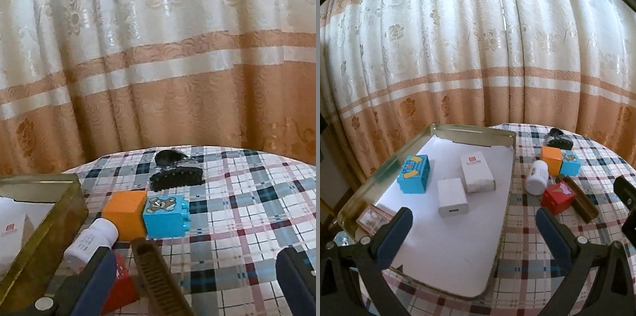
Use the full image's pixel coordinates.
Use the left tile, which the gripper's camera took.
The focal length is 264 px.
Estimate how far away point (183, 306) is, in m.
0.175
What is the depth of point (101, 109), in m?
0.467
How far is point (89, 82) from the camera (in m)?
0.443
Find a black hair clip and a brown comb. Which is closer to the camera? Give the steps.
Black hair clip: at (175, 177), depth ≈ 33.6 cm
Brown comb: at (164, 282), depth ≈ 19.7 cm
Comparison: 19.7 < 33.6
Closer to the camera: brown comb
